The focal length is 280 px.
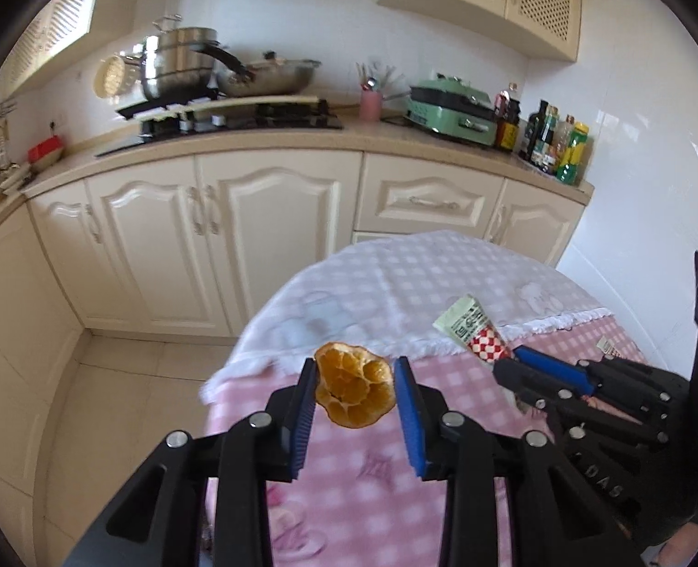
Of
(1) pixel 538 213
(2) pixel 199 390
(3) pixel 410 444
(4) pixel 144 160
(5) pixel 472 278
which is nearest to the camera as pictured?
(3) pixel 410 444

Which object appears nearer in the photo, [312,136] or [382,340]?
[382,340]

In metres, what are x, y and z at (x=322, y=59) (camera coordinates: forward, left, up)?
(0.857, 0.112, 0.891)

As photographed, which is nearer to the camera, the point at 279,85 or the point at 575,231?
the point at 279,85

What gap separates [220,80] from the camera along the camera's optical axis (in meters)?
0.607

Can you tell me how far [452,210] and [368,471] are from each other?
72.5 centimetres

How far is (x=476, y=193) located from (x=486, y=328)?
26.44 inches

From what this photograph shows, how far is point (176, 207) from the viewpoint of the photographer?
2.121 feet

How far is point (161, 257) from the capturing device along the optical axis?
2.421 feet

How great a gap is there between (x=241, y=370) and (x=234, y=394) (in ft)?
0.070

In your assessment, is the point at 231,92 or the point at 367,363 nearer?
the point at 367,363

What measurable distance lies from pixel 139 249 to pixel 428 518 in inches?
37.58

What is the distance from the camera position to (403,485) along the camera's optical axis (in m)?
0.150

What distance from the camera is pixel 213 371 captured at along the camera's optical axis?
37.84 inches

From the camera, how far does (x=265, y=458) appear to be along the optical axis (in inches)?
2.55

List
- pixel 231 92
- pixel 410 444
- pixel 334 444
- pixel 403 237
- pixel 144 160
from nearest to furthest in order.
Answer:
pixel 410 444, pixel 334 444, pixel 403 237, pixel 144 160, pixel 231 92

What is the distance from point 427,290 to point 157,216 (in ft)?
2.445

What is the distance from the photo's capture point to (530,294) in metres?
0.329

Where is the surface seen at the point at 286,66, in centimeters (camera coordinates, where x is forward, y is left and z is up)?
(62.0, 18.1, 62.6)

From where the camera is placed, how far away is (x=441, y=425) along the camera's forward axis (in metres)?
0.075

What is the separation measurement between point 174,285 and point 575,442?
1.004 metres

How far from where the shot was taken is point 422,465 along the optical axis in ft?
0.218

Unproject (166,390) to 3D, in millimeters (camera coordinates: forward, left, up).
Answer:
(855, 701, -400)
